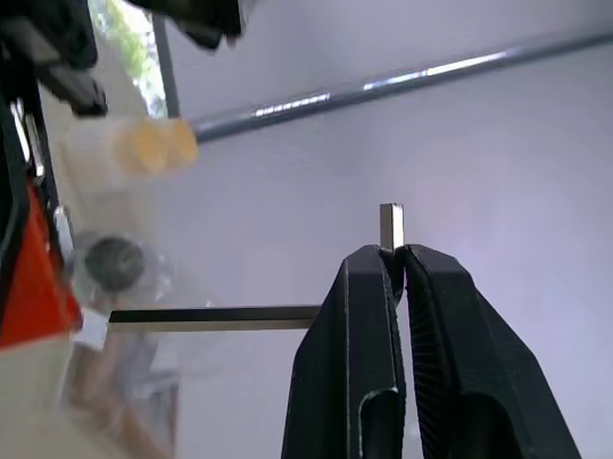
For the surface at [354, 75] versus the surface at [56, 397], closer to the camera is the surface at [56, 397].
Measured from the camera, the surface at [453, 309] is 2.8 in away.
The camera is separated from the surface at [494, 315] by 2.8 in.
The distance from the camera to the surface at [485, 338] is 2.6 in.
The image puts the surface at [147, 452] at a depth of 18.2 in.
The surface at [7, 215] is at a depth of 4.0 in.
